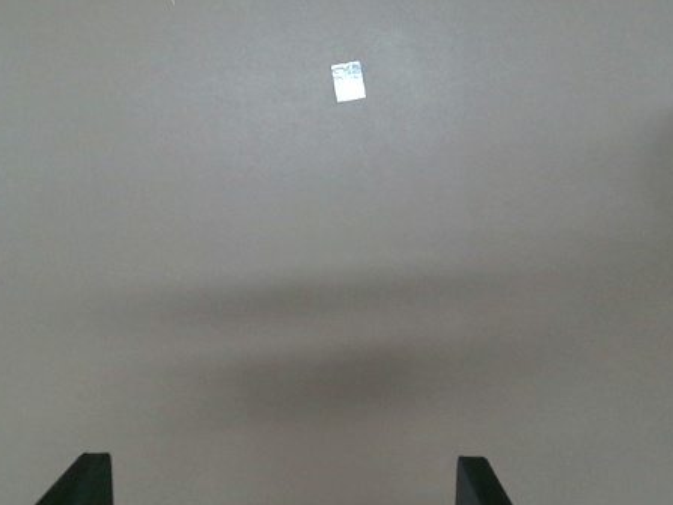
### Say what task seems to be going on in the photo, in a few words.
No clear task; the gripper is over a mostly bare surface

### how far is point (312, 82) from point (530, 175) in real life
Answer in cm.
20.1

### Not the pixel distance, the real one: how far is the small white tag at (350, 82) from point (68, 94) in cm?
23.9

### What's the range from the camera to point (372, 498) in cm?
53.8

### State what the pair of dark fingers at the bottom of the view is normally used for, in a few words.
Gripping and picking up objects

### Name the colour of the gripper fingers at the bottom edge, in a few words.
Black

